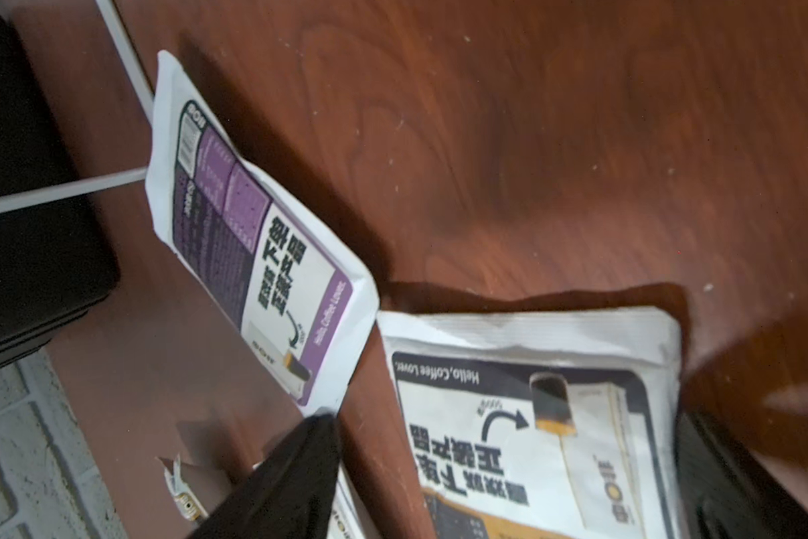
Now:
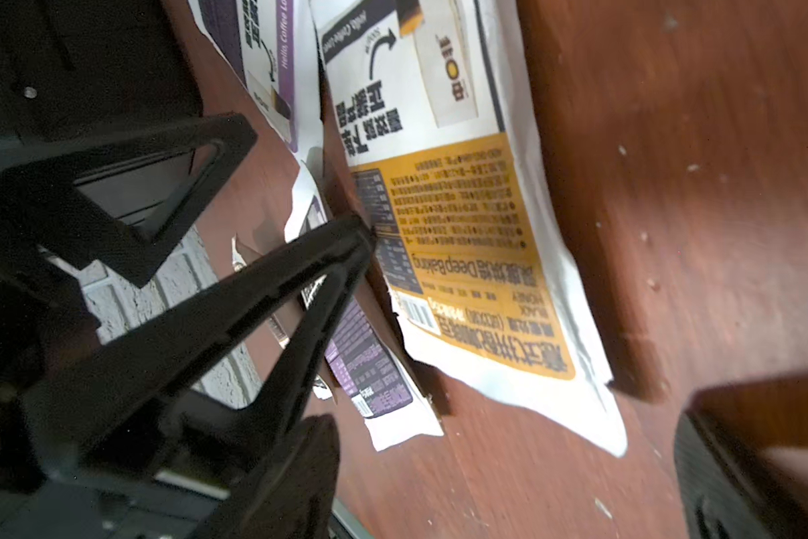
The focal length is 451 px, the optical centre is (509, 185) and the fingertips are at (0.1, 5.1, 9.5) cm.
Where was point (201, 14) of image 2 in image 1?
[171, 233]
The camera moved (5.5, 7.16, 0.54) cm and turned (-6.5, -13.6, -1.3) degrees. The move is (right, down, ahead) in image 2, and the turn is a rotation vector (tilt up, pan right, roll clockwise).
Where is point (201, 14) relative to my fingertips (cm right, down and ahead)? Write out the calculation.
In image 1: (171, 233)
Lens distortion: small, but non-square pixels can throw off triangulation
Estimated depth: about 22.0 cm
Right of the camera: about -15.0 cm
Down from the camera: about -7.8 cm
Offset = (right, down, depth) - fingertips = (-15.0, -7.8, 22.0) - (0.1, 5.1, 9.5) = (-15.1, -12.9, 12.5) cm
Between the fingers? no
